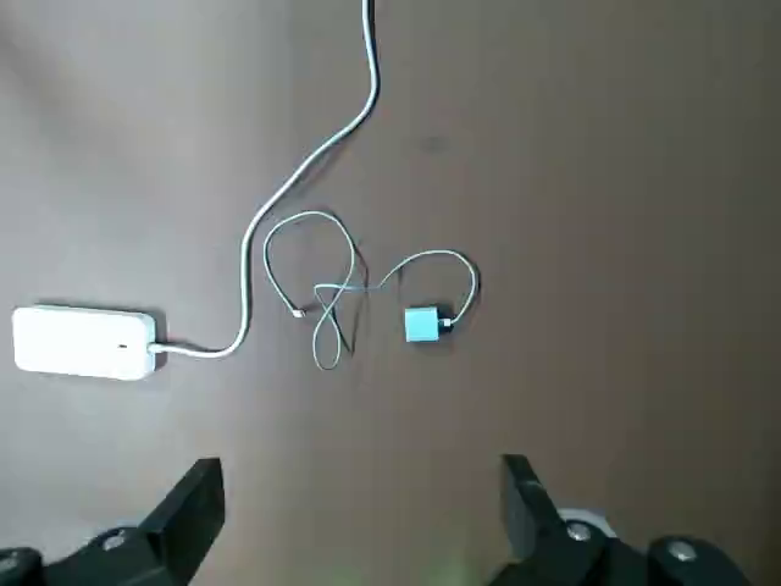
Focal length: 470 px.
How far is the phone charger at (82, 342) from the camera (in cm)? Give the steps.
Real span ~ 18.6 cm
Edges: (14, 336), (148, 348)
Apparent span = sqrt((148 - 14)**2 + (348 - 336)**2) = 135 px
Distance from the camera = focal length * real span / apparent span = 470 * 18.6 / 135 = 64.8 cm
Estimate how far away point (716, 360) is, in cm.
62.6
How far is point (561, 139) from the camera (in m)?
0.591
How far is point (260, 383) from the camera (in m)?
0.660
